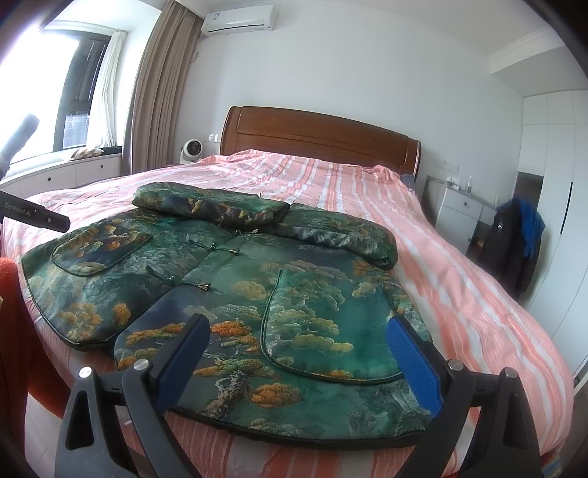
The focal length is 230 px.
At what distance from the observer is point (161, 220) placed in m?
0.36

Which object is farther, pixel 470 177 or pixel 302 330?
pixel 470 177

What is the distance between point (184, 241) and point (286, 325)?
21.7cm

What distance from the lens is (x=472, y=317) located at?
11.42 inches

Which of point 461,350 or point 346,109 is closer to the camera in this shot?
point 461,350

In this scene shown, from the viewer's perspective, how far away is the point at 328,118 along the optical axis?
1.68m

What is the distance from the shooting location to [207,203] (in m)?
0.40

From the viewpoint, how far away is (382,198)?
1394mm

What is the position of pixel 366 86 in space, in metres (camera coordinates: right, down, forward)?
(0.661, -1.575, 1.581)

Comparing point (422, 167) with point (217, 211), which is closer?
point (217, 211)

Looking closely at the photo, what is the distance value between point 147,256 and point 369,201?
111.0 centimetres

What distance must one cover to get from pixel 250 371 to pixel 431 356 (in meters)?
0.12

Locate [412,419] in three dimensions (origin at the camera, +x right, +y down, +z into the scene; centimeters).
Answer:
(8.8, 12.2, 11.8)

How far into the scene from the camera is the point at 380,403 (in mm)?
135

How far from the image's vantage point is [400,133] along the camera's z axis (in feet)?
5.53

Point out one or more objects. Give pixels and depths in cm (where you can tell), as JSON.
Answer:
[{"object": "wooden headboard", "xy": [316, 136], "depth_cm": 173.2}, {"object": "white nightstand", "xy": [459, 210], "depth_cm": 144.8}, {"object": "dark coat", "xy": [515, 239]}]

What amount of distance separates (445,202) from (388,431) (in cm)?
184.0

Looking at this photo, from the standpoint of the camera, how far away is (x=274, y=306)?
0.711 ft
